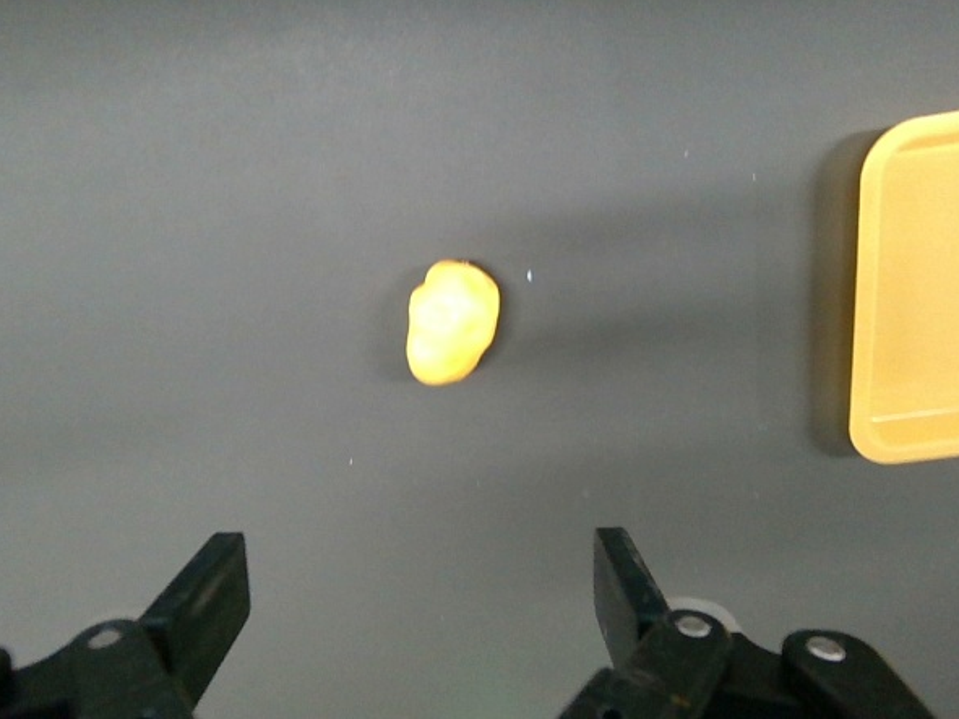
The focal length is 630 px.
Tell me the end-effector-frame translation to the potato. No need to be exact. 0.00 meters right, 0.05 meters up and 0.28 meters forward
